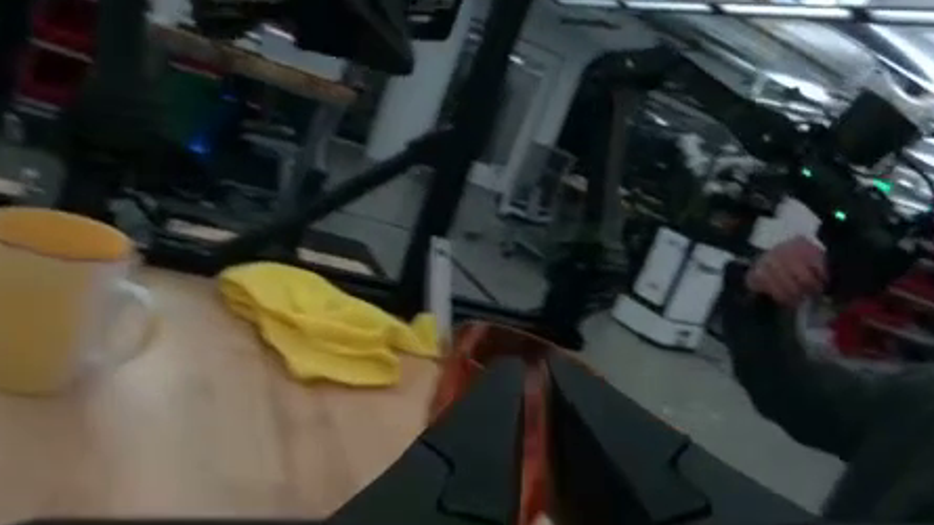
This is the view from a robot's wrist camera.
<question>Suppose a hand presses on the camera-view right side of the mug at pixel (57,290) and shoves it sideways; will the mug go away from the gripper or toward the gripper? Answer in JSON.</question>
<answer>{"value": "away from the gripper"}</answer>
<question>If the two vertical halves of the frame changed places, would the mug be found to the left of the centre line? Answer in JSON.</question>
<answer>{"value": "no"}</answer>
<question>Suppose you trimmed away the left half of the picture. Would most of the pale handle remain? Answer in JSON.</question>
<answer>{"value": "no"}</answer>
